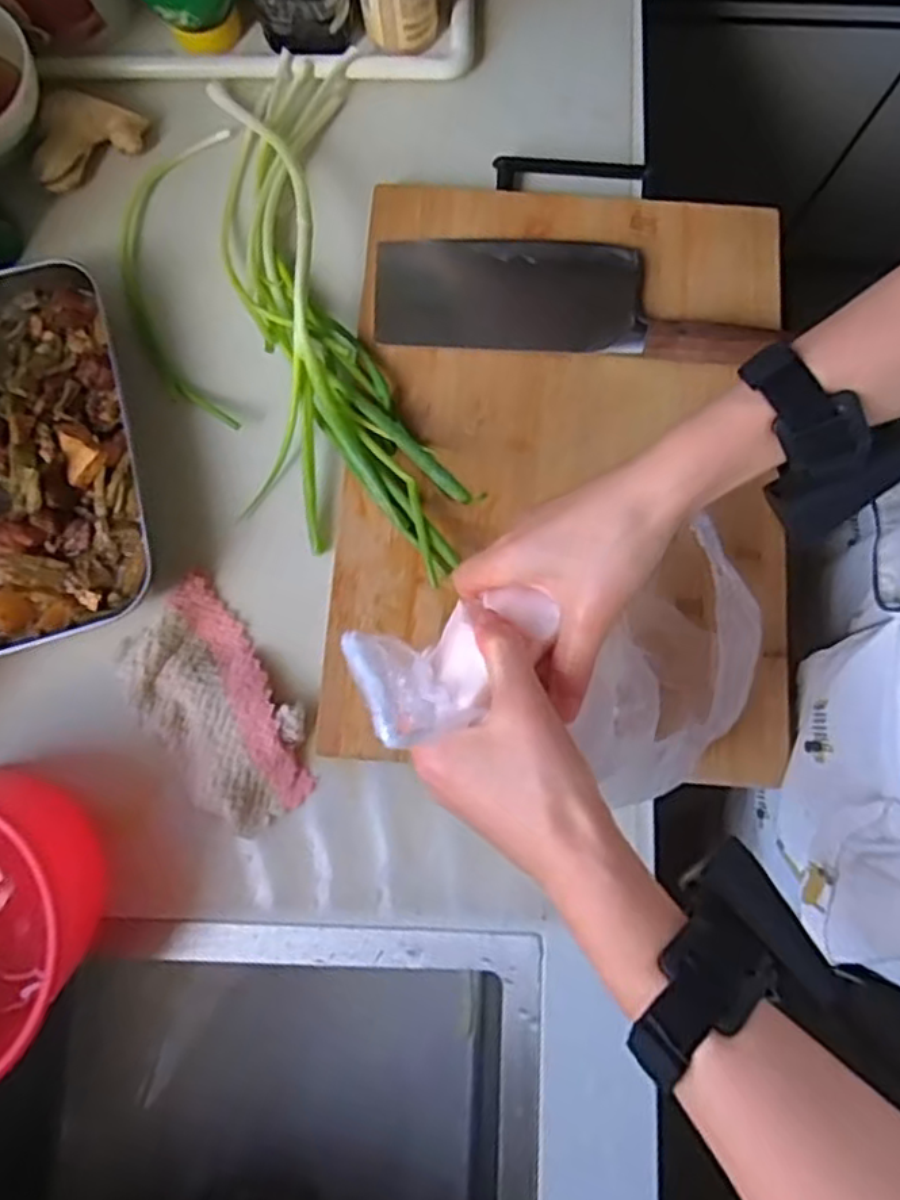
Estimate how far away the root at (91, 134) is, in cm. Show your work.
Edges: (38, 141), (152, 141)
Actual size ≈ 8.5 cm
Size in the image = 152 - 38 = 114 px
Focal length ≈ 830 px
Distance = focal length · actual size / size in the image = 830 · 8.5 / 114 = 61.9 cm
